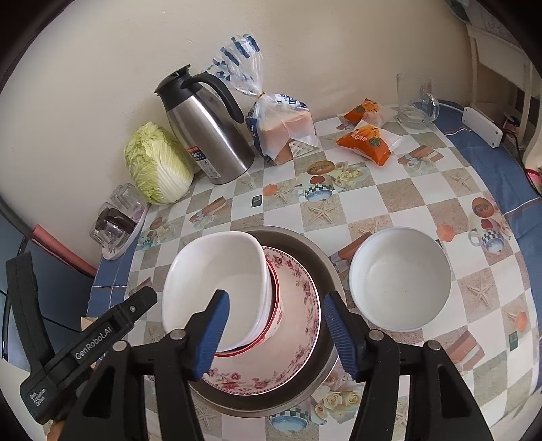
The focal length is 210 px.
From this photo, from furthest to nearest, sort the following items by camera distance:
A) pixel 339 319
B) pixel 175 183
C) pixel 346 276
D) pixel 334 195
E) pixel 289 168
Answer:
pixel 175 183 > pixel 289 168 > pixel 334 195 > pixel 346 276 > pixel 339 319

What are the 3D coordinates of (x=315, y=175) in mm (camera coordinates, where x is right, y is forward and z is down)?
(73, 353, -114)

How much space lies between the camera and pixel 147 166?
36.4 centimetres

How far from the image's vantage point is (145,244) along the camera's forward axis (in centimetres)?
45.5

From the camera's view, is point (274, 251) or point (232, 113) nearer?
point (274, 251)

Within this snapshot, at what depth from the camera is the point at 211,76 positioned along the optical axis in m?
0.263

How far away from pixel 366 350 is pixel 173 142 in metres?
0.504

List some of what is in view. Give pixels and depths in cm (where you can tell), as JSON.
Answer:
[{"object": "red-rimmed floral bowl", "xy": [276, 312], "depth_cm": 16.6}, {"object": "white power strip", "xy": [482, 125]}, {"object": "white squarish bowl", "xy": [217, 268], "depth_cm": 21.6}, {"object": "round white bowl", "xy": [400, 282], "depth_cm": 21.4}, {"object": "glass mug", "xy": [414, 101]}]

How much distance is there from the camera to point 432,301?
0.541 feet

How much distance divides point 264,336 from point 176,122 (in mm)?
399

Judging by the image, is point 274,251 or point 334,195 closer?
point 274,251

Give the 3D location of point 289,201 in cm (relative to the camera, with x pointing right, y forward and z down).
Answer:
(2.6, 34.6, -6.4)

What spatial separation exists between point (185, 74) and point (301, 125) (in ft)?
0.803

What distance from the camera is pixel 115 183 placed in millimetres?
568

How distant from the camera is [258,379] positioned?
0.183 m

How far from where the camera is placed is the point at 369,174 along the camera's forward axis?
1.025 feet

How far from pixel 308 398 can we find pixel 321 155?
1.309 feet

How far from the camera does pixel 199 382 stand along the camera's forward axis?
0.596ft
